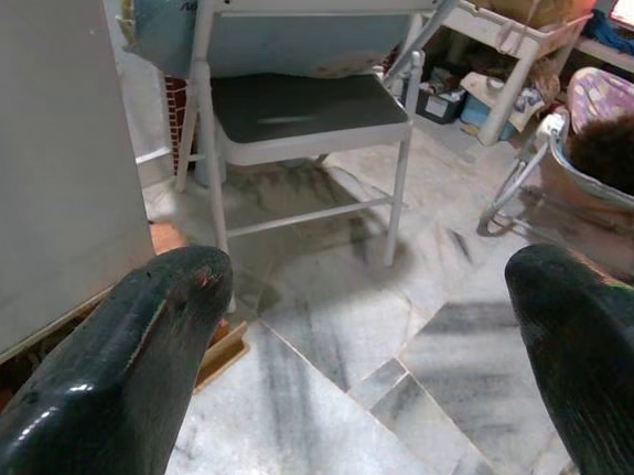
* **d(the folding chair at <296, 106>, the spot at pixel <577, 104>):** 83 cm
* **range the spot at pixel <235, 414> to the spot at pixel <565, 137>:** 106 cm
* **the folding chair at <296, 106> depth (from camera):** 81 cm
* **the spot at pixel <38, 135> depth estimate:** 48 cm
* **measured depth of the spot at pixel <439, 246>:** 118 cm
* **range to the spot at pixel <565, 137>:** 116 cm
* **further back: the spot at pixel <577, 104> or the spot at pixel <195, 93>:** The spot at pixel <577, 104>
